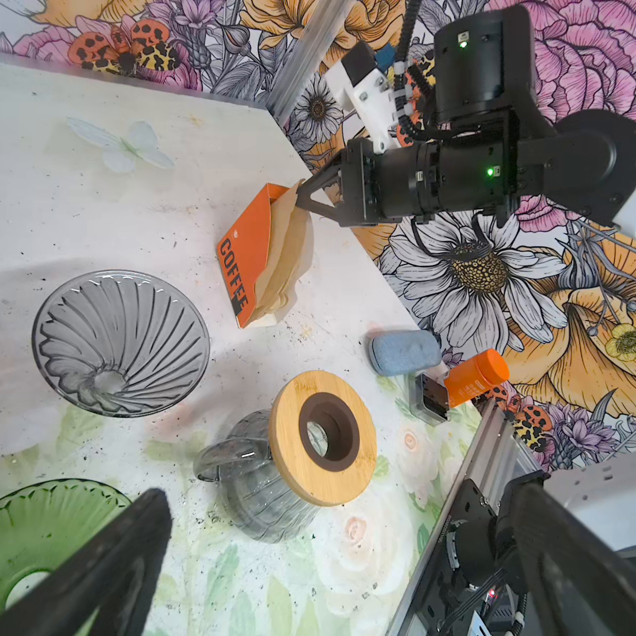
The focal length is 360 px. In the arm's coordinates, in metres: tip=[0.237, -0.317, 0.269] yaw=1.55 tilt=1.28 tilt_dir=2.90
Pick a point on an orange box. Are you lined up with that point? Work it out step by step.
Orange box: at (243, 248)
Spot straight below the gripper: (119, 607)
Error right in the image ≈ 0.002 m
Error up in the image ≈ 0.303 m
Image right, in the arm's axes = (cos(yaw), sin(yaw)) = (cos(1.55), sin(1.55)) = (0.021, 1.000)
Image up, in the arm's axes = (-sin(yaw), cos(yaw)) = (-1.000, 0.021)
Move = error right × image right + error up × image up = 0.002 × (0.021, 1.000) + 0.303 × (-1.000, 0.021) = (-0.303, 0.008) m
Goal = tip + move = (0.237, -0.317) + (-0.303, 0.008) = (-0.066, -0.309) m
Distance to move = √((-0.303)² + 0.008²) = 0.303 m
Lined up (within 0.02 m)? 0.303 ≥ 0.02, so no
